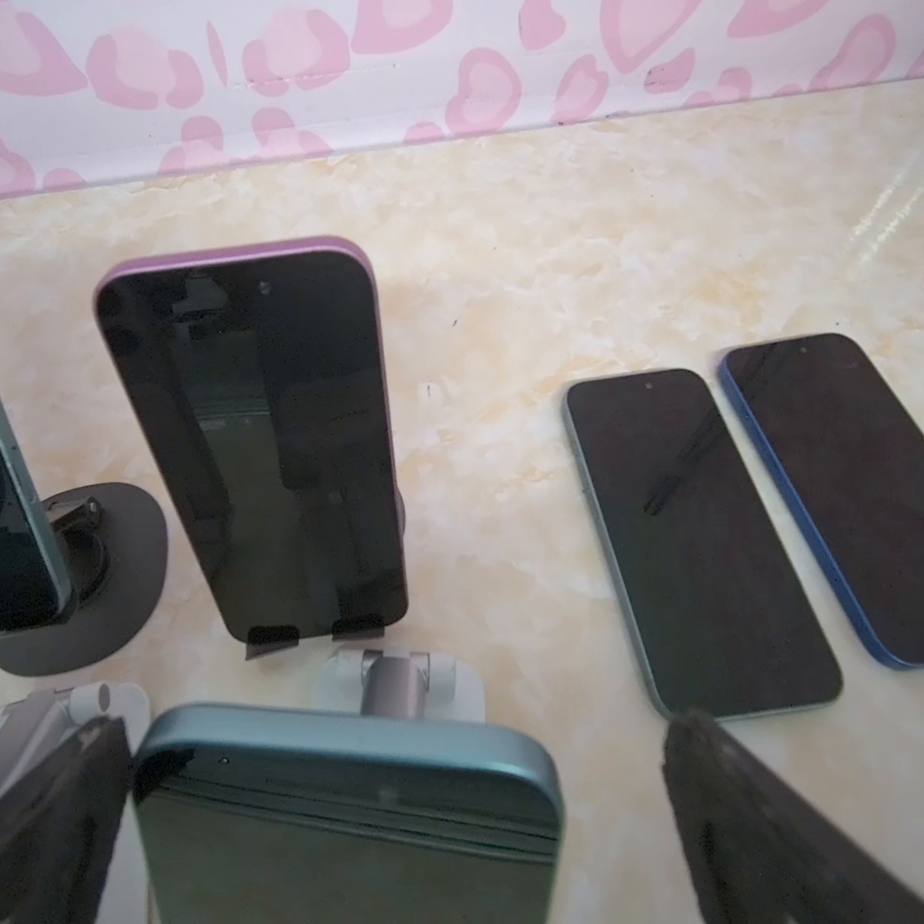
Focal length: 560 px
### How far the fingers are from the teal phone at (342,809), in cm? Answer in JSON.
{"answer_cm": 1.1}

